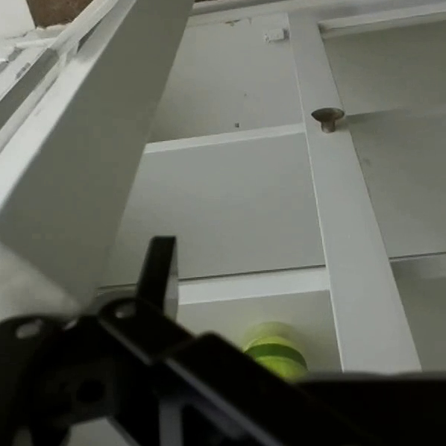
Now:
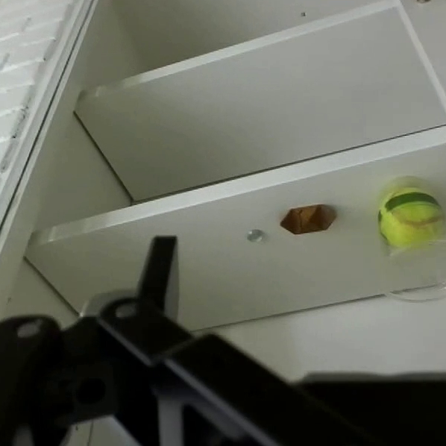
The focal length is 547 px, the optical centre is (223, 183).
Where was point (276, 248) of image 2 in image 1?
hidden
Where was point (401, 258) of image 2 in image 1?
hidden
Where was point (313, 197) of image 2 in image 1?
hidden
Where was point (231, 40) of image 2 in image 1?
[161, 139]
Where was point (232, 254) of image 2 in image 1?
hidden
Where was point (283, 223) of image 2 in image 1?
hidden
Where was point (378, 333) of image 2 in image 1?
out of view
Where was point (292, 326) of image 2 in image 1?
out of view
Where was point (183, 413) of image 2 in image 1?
on the gripper
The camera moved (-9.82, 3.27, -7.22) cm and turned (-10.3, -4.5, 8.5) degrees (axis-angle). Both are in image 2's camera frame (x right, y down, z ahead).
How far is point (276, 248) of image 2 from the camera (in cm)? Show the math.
Match in image 1: hidden, so can't triangulate
Depth ≈ 66.9 cm
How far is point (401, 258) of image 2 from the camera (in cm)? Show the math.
Match in image 1: hidden, so can't triangulate
Depth ≈ 67.6 cm
